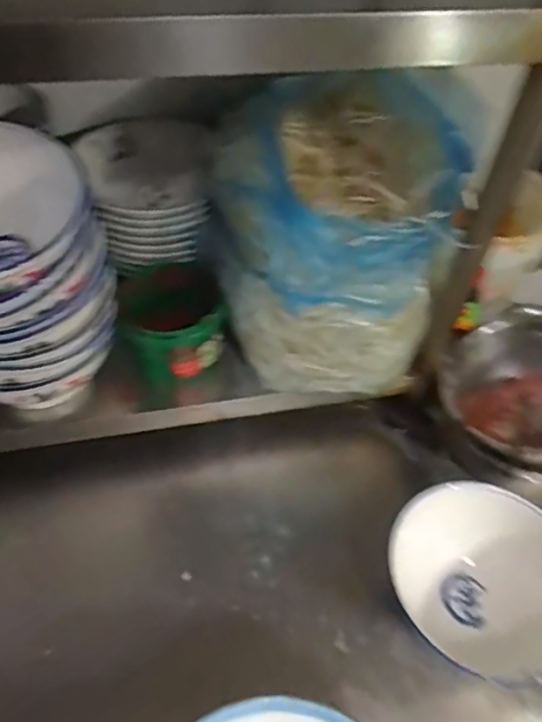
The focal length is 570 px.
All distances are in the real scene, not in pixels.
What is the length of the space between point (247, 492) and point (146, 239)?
38.4cm

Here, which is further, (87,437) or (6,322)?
(87,437)

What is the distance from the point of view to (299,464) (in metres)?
0.84

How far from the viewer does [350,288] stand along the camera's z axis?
62.0 cm

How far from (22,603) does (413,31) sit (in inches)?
34.28

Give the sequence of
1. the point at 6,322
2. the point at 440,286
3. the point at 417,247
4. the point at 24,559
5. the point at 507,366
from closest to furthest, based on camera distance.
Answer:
the point at 6,322 < the point at 417,247 < the point at 440,286 < the point at 24,559 < the point at 507,366

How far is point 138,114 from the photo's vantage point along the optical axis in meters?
0.89

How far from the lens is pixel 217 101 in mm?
692

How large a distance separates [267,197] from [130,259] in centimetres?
22.9

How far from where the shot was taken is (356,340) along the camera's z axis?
680 millimetres

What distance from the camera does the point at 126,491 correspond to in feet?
2.57

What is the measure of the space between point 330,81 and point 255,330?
33.3cm

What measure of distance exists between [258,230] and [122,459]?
36.2cm

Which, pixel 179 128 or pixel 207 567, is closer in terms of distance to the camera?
pixel 207 567

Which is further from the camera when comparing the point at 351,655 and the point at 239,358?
the point at 239,358

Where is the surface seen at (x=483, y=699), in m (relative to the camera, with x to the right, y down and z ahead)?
(0.235, 0.375, 0.625)

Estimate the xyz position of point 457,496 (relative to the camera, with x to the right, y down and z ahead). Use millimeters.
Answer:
(214, 156, 647)

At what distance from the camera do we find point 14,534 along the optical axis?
2.463ft

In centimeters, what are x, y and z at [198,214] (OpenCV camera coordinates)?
(-9.7, -19.5, 75.2)

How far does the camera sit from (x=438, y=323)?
72.1 cm

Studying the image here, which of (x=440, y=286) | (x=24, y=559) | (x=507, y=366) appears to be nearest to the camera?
(x=440, y=286)

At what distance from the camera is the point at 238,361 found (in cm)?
78.3

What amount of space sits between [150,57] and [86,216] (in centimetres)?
16.4
